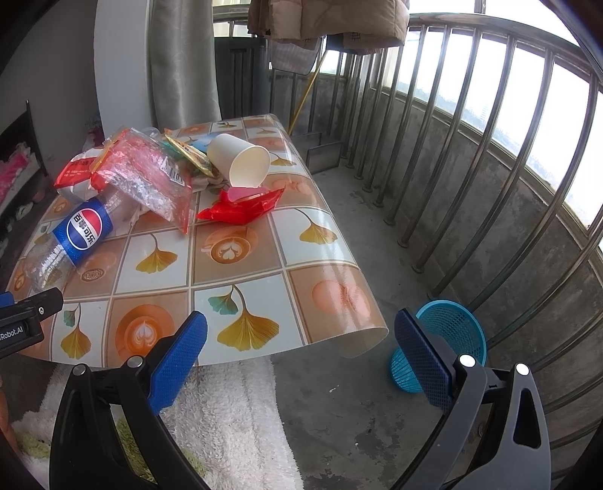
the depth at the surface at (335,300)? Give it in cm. 21.9
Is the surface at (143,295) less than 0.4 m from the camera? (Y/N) Y.
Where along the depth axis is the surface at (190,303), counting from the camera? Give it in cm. 20.3
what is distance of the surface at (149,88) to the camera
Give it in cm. 66.0
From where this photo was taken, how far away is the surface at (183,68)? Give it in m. 0.646
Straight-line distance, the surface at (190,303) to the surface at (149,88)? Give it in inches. 40.1
